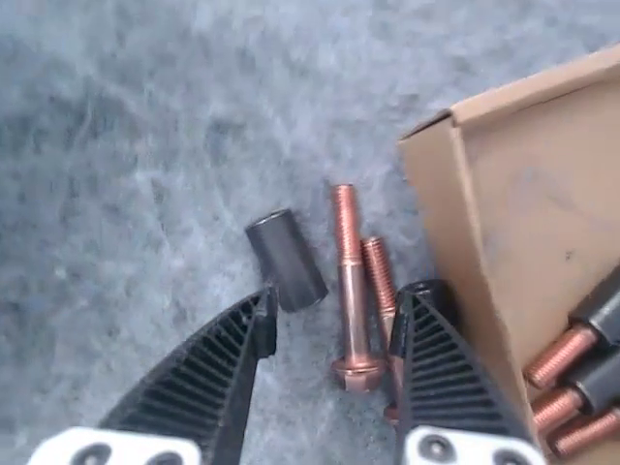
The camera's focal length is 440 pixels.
> What's the depth of the loose black sleeve at column 286, row 260 in this frame?
about 152 mm
> the copper bolt at column 348, row 290 vs the surface at column 455, row 367, which is further away
the copper bolt at column 348, row 290
> Say whether the surface at column 589, row 175 sits closer to the lens than the surface at column 15, row 82 does.
no
> The surface at column 98, row 306 is how far from the camera?
about 151 mm
> In three-dimensional space, how far apart are the copper bolt at column 348, row 290 and the loose black sleeve at column 286, row 260?
about 28 mm
> What depth would a depth sensor at the camera report for the surface at column 176, row 107?
about 159 mm
> Find the distance between the surface at column 541, row 401 and the camera.
about 178 mm
